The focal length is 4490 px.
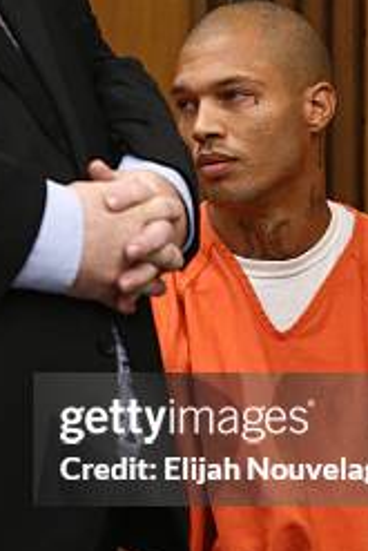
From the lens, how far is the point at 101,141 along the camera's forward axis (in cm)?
421

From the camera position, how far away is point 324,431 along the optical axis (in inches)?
236

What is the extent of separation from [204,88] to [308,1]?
4.67ft

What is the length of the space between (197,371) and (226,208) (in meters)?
0.34

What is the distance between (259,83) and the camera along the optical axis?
6.25m

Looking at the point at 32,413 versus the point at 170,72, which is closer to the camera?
the point at 32,413

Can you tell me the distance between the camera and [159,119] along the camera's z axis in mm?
4252

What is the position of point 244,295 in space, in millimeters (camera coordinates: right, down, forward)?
(82, 27, 6092)

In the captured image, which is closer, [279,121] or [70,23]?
[70,23]

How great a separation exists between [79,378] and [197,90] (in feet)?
7.56

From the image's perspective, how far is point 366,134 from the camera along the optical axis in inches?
301

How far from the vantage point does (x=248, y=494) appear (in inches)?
230

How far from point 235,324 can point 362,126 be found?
172 centimetres

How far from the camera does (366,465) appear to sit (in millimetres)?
5991

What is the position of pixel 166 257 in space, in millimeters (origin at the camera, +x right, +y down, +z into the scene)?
(-16, -16, 3936)

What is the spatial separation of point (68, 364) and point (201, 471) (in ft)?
6.42

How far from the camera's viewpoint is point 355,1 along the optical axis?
763cm

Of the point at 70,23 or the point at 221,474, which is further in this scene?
the point at 221,474

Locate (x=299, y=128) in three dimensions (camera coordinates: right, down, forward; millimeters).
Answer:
(162, -206, 6273)

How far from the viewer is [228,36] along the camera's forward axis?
628 cm

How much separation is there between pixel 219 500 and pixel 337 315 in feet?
1.30
